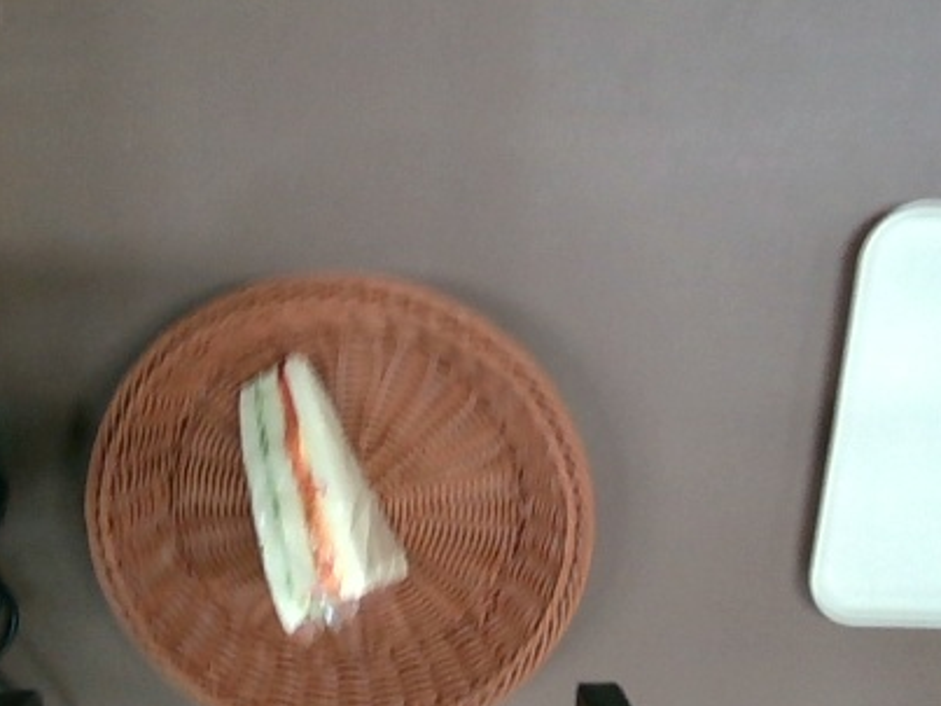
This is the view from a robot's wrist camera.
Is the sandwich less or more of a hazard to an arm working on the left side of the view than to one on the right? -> more
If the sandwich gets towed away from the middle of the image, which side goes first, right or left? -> left
